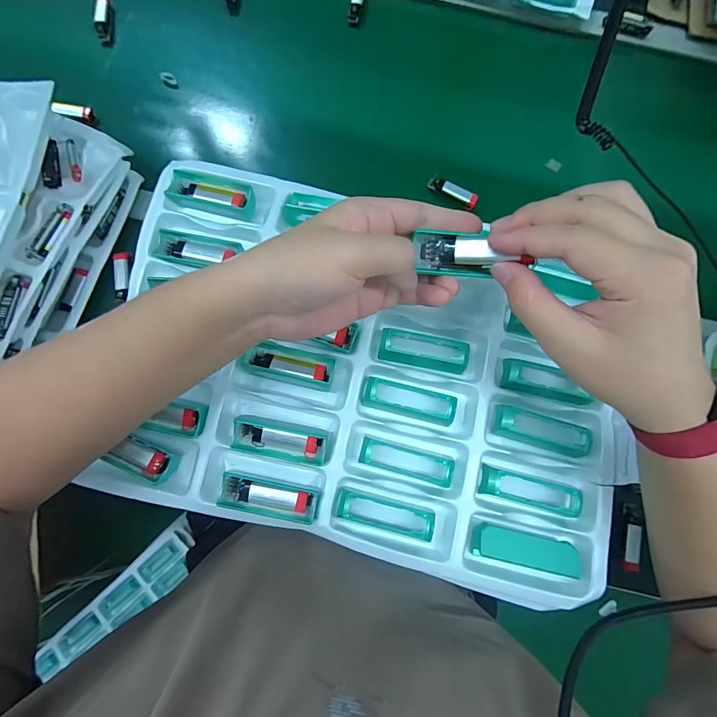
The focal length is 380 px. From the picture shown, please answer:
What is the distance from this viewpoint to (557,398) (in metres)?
0.327

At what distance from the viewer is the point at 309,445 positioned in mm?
323

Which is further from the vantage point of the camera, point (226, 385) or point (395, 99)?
point (395, 99)

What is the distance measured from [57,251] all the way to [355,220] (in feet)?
1.236

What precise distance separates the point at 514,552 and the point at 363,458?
14.1 cm

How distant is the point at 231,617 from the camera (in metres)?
0.237

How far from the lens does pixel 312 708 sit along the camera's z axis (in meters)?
0.193

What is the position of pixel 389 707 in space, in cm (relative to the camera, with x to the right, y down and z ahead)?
(1.7, 19.1, 20.8)

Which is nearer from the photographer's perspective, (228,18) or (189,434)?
(189,434)

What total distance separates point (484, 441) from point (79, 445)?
1.009 feet

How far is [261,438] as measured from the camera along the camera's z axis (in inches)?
12.67

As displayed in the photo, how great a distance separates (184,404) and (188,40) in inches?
22.56

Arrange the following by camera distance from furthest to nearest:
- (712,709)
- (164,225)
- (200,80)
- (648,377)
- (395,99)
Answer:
(395,99), (200,80), (164,225), (712,709), (648,377)

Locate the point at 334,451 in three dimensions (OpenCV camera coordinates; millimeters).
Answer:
(-21, 79, 325)

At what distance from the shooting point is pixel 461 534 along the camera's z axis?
12.13 inches

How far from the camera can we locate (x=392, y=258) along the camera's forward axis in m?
0.211

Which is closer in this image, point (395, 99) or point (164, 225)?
point (164, 225)

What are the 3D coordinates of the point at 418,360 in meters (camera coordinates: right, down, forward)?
(0.054, 0.002, 0.340)

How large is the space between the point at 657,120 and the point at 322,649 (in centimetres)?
107.6

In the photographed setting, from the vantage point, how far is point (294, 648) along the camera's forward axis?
226mm

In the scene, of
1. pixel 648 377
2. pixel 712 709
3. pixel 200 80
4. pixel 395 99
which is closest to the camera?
pixel 648 377

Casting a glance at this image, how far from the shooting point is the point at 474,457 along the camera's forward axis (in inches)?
12.56

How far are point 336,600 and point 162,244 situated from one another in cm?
34.0
